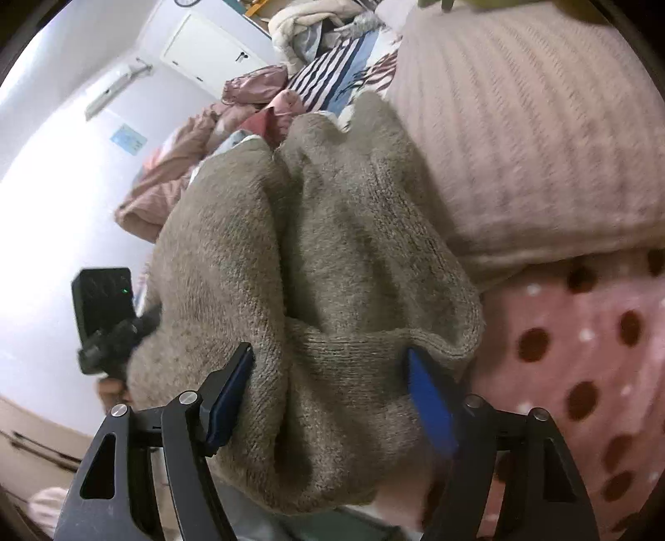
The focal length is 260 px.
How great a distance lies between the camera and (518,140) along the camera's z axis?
0.068m

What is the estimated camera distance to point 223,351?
11.3 cm

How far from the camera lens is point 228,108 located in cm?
97.5

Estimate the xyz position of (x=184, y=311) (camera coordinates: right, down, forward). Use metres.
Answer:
(-0.087, 0.018, 0.137)

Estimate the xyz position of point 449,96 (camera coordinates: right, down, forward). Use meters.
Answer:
(0.062, -0.095, 0.093)

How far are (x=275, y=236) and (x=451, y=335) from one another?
0.100 m

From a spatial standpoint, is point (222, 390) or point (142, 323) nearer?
point (222, 390)

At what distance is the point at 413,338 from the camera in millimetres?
104

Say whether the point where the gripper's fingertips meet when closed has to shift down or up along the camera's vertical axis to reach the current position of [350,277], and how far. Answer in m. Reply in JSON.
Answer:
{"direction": "up", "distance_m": 0.039}

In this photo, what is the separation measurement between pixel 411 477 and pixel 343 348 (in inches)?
3.38

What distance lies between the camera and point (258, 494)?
2.90 inches

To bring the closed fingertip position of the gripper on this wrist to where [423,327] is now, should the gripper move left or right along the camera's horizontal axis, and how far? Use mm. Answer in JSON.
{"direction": "right", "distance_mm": 42}

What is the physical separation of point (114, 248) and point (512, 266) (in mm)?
2763

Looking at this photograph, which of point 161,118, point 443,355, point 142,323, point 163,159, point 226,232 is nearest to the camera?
point 443,355

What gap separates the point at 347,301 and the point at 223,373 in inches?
2.37

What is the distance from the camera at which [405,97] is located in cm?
13.2

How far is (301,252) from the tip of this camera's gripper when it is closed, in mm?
54

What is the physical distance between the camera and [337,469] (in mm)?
79

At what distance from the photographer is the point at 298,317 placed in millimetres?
126

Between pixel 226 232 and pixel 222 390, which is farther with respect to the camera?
pixel 226 232

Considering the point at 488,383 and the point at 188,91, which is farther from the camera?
the point at 188,91

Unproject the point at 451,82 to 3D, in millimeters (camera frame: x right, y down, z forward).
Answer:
(65, -104, 90)

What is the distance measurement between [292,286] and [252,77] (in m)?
1.153

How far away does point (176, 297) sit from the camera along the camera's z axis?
0.143m

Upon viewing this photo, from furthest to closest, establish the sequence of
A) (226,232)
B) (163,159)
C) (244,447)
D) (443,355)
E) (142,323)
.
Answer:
(163,159) → (142,323) → (226,232) → (443,355) → (244,447)

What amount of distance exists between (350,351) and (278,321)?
3.4 centimetres

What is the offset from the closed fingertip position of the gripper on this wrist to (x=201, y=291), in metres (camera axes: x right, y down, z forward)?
(-0.071, -0.032, 0.001)
